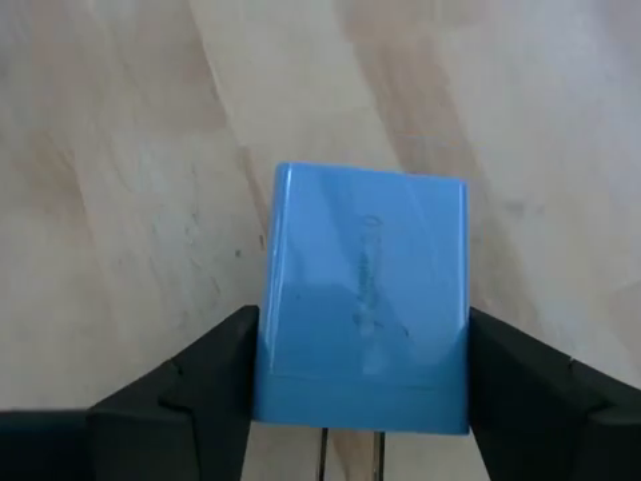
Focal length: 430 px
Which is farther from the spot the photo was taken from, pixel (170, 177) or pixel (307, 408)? Pixel (170, 177).
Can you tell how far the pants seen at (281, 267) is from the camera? Not found.
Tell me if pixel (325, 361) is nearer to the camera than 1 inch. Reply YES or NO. NO.
